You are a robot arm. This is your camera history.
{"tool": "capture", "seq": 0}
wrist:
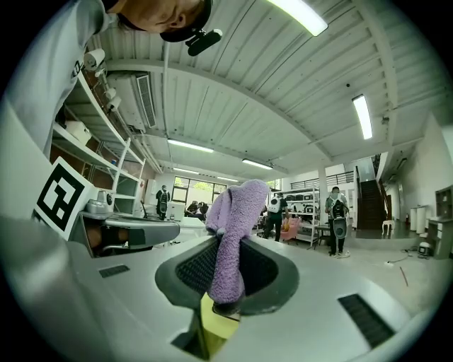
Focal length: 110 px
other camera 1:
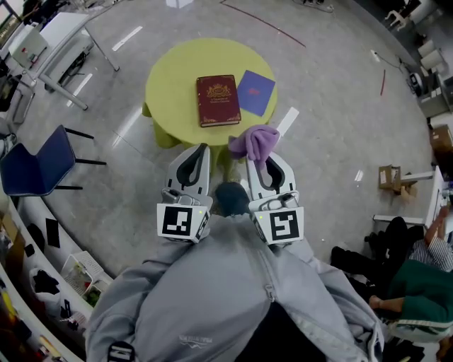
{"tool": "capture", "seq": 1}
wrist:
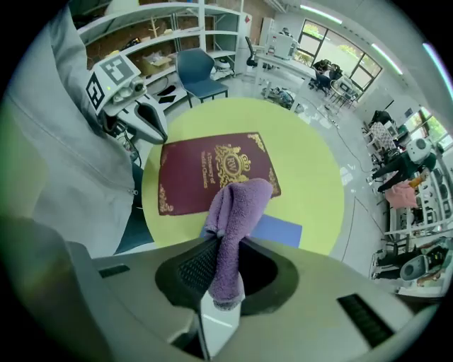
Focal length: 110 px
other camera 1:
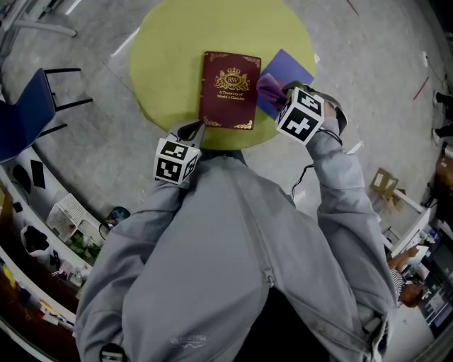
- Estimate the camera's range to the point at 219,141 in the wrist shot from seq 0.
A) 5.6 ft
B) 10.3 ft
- B) 10.3 ft
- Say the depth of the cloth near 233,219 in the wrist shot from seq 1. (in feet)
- 0.3 ft
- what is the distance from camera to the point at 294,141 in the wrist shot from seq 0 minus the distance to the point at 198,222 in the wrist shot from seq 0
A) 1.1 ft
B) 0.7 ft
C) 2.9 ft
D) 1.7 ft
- C) 2.9 ft
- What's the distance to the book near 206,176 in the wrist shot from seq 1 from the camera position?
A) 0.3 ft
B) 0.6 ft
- B) 0.6 ft
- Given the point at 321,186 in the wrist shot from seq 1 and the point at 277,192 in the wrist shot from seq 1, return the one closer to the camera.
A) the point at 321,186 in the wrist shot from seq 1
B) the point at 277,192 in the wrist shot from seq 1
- B) the point at 277,192 in the wrist shot from seq 1
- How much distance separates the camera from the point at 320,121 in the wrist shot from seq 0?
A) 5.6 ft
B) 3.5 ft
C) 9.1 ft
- A) 5.6 ft
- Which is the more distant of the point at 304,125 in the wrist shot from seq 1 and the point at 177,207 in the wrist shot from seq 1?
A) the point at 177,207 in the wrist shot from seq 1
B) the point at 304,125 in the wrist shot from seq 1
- B) the point at 304,125 in the wrist shot from seq 1
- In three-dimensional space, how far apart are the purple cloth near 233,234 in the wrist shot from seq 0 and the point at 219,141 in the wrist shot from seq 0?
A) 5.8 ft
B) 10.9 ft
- B) 10.9 ft
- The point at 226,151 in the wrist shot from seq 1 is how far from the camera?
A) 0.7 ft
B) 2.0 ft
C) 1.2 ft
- A) 0.7 ft
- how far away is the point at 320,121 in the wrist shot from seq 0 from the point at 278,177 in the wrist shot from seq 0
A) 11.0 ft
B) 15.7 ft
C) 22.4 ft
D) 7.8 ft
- A) 11.0 ft
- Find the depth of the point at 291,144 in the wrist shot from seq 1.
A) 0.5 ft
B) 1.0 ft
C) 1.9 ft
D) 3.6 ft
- B) 1.0 ft
